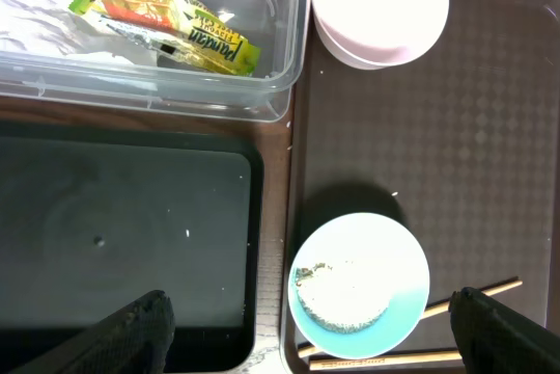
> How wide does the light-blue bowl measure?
11.7 centimetres.
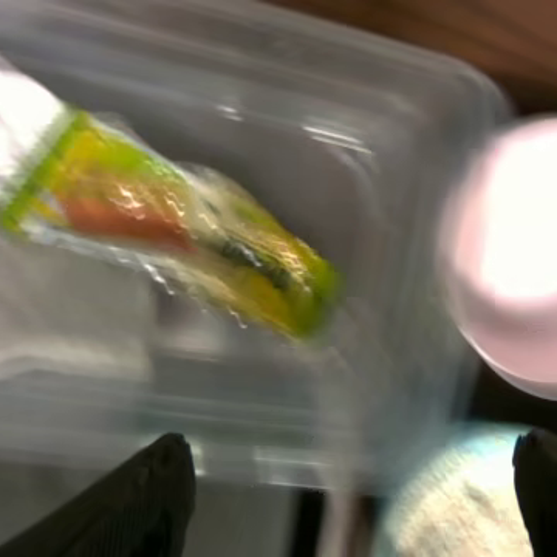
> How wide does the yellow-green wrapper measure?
5.1 centimetres.
